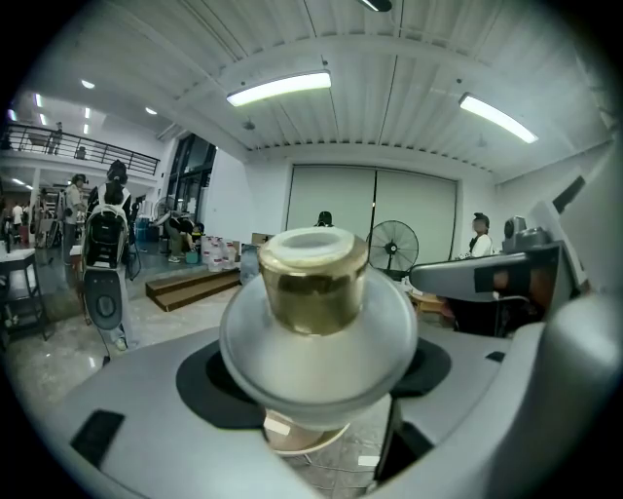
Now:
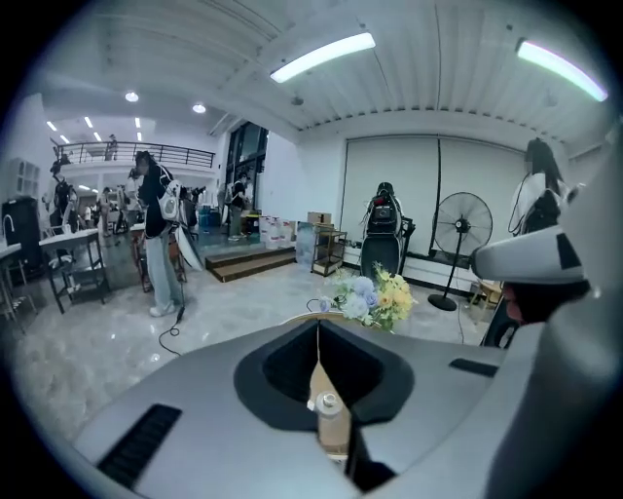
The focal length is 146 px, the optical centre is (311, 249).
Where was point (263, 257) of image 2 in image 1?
[206, 281]
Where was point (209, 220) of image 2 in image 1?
[147, 235]
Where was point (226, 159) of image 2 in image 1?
[170, 167]
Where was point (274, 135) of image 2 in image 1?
[223, 153]
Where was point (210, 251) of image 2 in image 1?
[150, 275]
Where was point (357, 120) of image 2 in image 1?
[305, 147]
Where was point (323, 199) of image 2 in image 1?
[267, 220]
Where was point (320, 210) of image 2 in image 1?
[264, 231]
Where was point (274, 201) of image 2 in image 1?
[217, 219]
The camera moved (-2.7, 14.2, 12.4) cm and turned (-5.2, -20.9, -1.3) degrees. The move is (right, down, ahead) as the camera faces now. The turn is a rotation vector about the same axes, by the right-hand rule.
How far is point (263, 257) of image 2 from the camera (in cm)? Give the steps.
In image 1: (206, 281)
Lens distortion: too large to triangulate
Depth by eye ≈ 252.6 cm
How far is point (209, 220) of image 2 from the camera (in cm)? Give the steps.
In image 1: (147, 235)
Lens distortion: too large to triangulate
Depth by eye ≈ 522.9 cm
